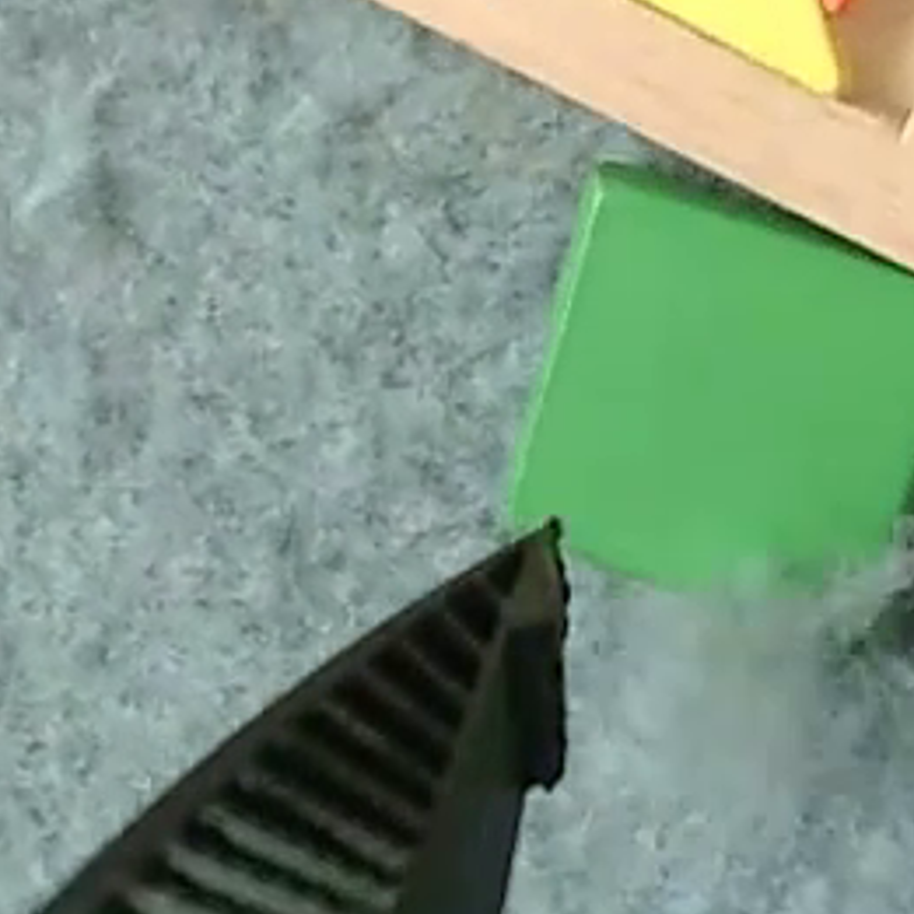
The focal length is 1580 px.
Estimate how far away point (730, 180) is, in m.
0.137
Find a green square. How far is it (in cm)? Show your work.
Position in the image: (744, 386)
Endpoints: (691, 589), (793, 221)
Size in pixels = sqrt((793 - 691)**2 + (589 - 221)**2) = 382 px
Actual size ~ 3.4 cm
Depth = focal length * actual size / size in pixels = 1580 * 3.4 / 382 = 14.1 cm
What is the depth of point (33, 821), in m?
0.180
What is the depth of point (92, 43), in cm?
14.9
